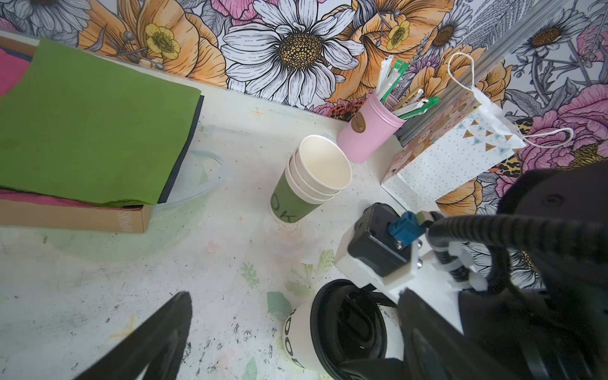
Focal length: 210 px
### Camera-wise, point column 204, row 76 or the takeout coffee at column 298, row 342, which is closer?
the takeout coffee at column 298, row 342

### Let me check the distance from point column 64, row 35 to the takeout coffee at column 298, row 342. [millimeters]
604 millimeters

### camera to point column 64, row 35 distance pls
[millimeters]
380 millimeters

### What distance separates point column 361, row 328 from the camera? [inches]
8.4 inches

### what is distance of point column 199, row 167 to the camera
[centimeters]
36.5 centimeters

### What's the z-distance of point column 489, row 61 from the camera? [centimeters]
65.5 centimeters

